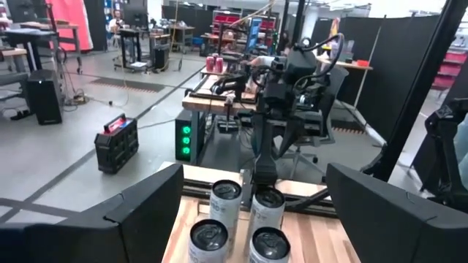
So is the black lid at (208, 232) left of the fingers, or right of them?
left
How far vertically does the black lid at (208, 232) sit from the gripper's forward line, in the gripper's own frame in m?
down: 0.191 metres
How far does the arm still need to advance before the fingertips are even with the black lid at (208, 232) in m?
approximately 0.170 metres
